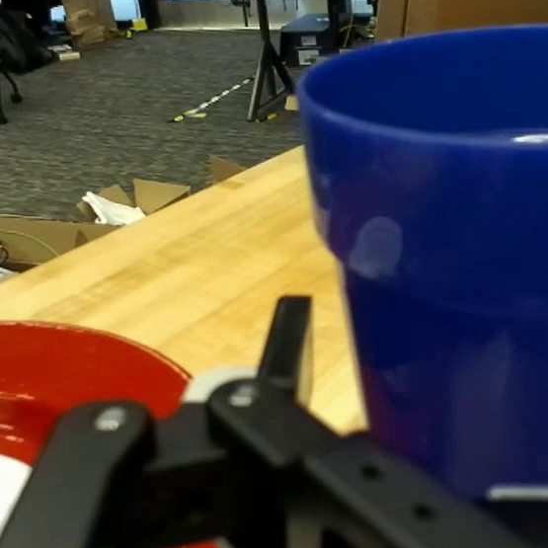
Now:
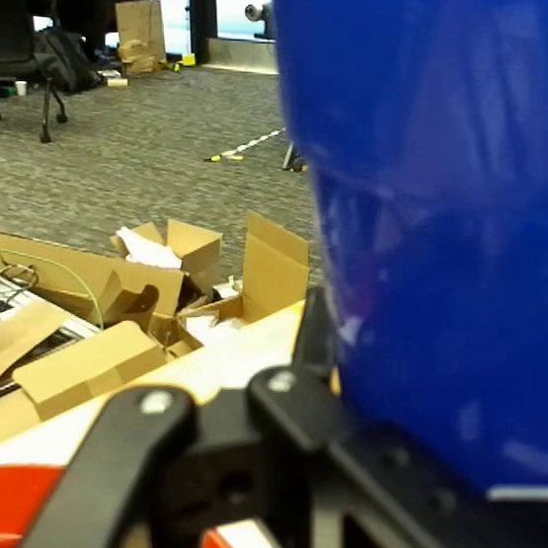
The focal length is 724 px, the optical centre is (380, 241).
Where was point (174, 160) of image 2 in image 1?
[136, 125]
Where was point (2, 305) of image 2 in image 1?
out of view
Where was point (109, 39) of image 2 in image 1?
[54, 13]
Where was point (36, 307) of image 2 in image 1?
[8, 281]
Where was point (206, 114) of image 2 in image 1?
[164, 76]
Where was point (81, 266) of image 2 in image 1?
[48, 233]
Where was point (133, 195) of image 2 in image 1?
[99, 164]
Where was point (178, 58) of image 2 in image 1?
[129, 25]
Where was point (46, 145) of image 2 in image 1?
[4, 126]
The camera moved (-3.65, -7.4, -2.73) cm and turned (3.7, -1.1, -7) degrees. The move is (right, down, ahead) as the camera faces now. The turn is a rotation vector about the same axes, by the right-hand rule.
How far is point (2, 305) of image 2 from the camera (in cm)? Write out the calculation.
In image 1: out of view, so can't triangulate
Depth ~ 237.2 cm
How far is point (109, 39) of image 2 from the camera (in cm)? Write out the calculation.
In image 1: (54, 13)
Lens distortion: small
With the camera's turn undone = (54, 13) rotated by (-3.7, 1.1, 7) degrees = (103, 29)
Parallax in y = 29 - 39 = -10 px
Pixels from centre = 29 - 241 = -212 px
Depth = (focal length * move down - pixels from centre * move ahead) / parallax = (724 * (-7.4) - (-212) * (-2.73)) / (-10) = (-5357.6 - 578.76) / (-10) = -5936.36 / (-10) = 593.6 cm
